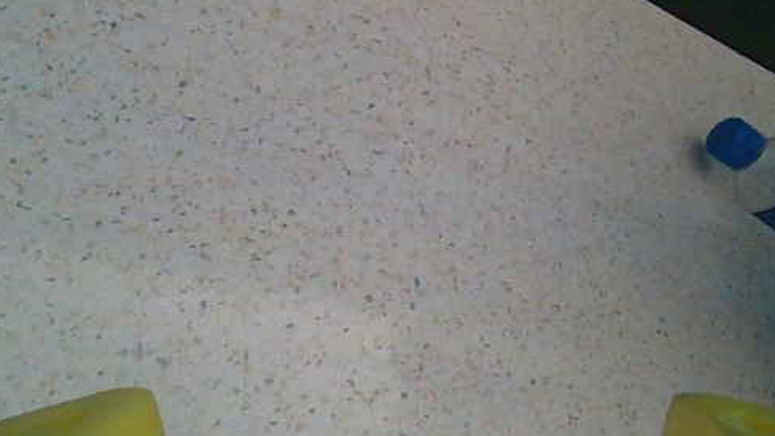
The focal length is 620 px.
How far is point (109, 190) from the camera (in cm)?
24.0
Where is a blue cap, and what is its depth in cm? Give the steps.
Location: (736, 144)
Edge pixels: (713, 127), (756, 159)
Span in the image = sqrt((756 - 713)**2 + (159 - 127)**2) = 54 px
Physical span ~ 3.5 cm
Distance = focal length * physical span / span in the image = 620 * 3.5 / 54 = 40.2 cm
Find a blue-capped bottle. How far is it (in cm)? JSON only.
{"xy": [763, 163], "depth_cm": 41.5}
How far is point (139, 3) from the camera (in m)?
0.271
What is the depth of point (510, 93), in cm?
36.9
